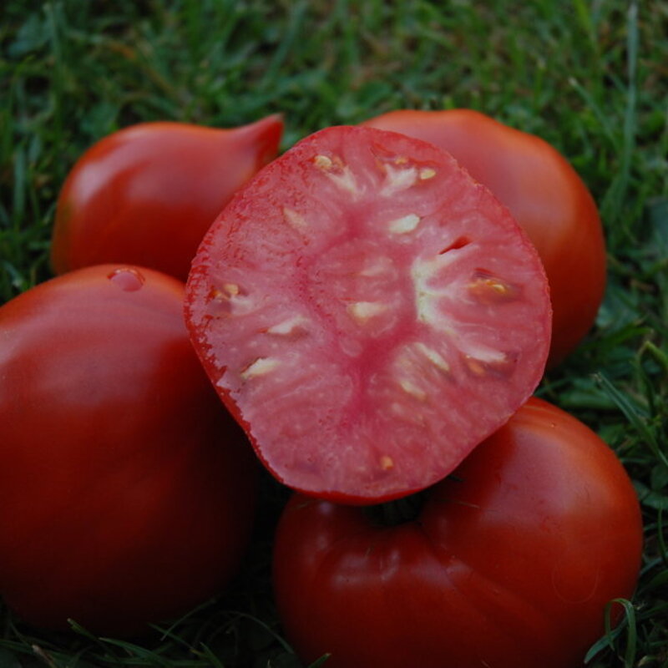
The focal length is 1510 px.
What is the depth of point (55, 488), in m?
0.336
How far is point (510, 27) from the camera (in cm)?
50.7
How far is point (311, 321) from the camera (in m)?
0.332
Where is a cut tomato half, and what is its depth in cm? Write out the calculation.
Position in the image: (366, 313)
Edge pixels: (330, 129), (407, 493)
Span in the image = √((407 − 330)² + (493 − 129)²) = 372 px
Real span ≈ 8.2 cm
Depth = focal length × real span ÷ span in the image = 1510 × 8.2 ÷ 372 = 33.3 cm
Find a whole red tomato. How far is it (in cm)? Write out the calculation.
Position in the image: (528, 204)
Edge pixels: (453, 109), (601, 300)
Span in the image = √((601 − 453)² + (300 − 109)²) = 242 px
Real span ≈ 6.1 cm
Depth = focal length × real span ÷ span in the image = 1510 × 6.1 ÷ 242 = 38.1 cm
